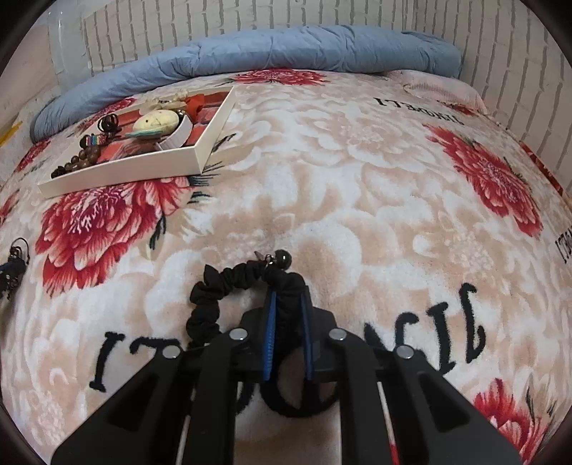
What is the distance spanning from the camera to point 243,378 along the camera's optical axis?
0.203 ft

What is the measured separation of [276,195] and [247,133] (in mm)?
126

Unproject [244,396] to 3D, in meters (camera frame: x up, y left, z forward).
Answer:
(-0.086, 0.022, 0.093)

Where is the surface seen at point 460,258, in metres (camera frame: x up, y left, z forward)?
(-0.020, -0.146, 0.142)

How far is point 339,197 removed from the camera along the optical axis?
0.181m

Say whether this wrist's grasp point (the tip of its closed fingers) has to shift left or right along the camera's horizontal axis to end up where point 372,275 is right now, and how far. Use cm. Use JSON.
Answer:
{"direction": "right", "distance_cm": 5.6}

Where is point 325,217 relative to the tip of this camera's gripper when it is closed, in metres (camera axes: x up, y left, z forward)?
(0.050, -0.029, 0.038)

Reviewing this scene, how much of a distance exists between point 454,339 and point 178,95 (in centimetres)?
39.2

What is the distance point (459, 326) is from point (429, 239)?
7.7 centimetres

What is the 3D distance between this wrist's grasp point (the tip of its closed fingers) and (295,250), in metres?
0.033

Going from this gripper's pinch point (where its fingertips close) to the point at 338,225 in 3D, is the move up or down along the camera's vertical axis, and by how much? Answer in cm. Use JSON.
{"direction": "up", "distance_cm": 4.3}

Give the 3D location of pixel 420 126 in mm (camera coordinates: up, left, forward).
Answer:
(198, -245, 312)

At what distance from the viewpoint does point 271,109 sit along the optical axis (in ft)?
0.971

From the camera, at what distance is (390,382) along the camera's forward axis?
55 mm

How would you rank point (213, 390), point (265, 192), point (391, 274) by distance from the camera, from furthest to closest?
point (265, 192) > point (391, 274) > point (213, 390)

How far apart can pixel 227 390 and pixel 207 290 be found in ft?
0.257

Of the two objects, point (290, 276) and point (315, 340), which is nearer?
point (315, 340)

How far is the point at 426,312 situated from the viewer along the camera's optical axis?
0.386ft

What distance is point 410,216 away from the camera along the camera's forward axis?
6.71 inches

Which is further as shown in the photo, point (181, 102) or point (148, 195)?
point (181, 102)

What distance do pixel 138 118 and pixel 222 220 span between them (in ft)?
1.284

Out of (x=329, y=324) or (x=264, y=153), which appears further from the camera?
(x=264, y=153)

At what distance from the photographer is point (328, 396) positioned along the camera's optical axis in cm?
9.1

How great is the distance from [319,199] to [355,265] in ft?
0.216

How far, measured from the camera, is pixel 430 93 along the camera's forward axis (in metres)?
0.495

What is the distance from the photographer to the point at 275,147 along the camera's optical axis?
9.02 inches

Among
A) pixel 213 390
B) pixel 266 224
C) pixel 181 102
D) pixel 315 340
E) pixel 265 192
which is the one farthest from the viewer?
pixel 181 102
